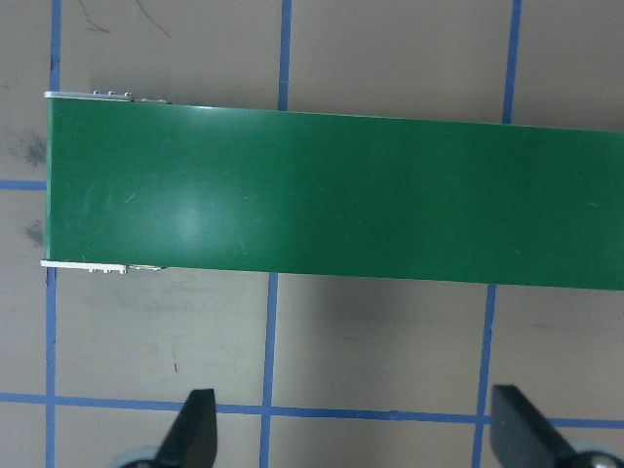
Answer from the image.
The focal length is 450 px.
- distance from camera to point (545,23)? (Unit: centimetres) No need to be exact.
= 48
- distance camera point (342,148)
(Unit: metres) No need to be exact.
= 0.42
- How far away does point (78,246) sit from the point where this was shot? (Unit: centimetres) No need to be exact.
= 42
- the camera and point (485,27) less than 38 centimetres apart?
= No.
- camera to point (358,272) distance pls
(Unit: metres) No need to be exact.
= 0.42
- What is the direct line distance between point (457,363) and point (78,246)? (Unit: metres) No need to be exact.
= 0.41
